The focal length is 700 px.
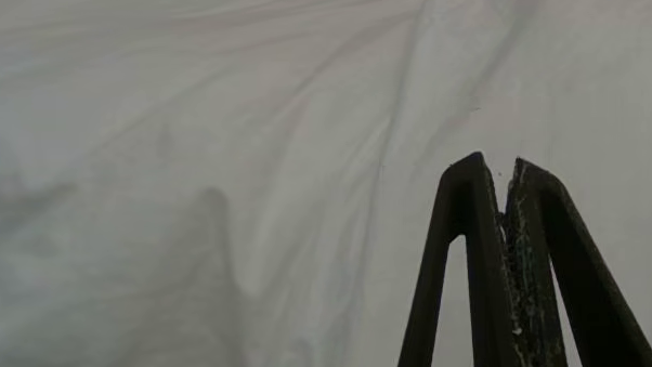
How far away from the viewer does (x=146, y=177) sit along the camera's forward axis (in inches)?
16.90

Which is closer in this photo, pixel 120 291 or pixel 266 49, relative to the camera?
pixel 120 291

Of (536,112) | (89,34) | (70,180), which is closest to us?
(536,112)

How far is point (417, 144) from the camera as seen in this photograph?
372mm

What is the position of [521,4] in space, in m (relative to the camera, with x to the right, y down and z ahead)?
(0.125, -0.115, 0.436)

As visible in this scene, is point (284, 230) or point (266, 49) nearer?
point (284, 230)

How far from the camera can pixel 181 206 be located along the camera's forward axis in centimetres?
41.3

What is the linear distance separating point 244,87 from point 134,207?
0.103 metres

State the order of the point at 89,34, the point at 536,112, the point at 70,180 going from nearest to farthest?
the point at 536,112 < the point at 70,180 < the point at 89,34

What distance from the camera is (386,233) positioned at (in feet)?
1.161

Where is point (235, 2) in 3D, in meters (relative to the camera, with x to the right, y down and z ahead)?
(-0.076, -0.159, 0.648)

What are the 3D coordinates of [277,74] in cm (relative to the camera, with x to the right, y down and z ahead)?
(-2.9, -7.1, 47.3)

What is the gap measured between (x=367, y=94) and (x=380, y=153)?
59mm

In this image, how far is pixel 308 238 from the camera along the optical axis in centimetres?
38.7

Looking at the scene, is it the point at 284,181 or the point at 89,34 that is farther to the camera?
the point at 89,34

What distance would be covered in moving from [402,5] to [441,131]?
0.231m

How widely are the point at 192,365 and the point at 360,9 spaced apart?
316 millimetres

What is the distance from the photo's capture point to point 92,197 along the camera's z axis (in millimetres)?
435

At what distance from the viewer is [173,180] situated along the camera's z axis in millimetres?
422

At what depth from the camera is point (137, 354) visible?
0.407 metres

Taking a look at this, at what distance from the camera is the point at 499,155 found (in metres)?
0.344

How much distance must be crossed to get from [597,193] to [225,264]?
0.204 metres
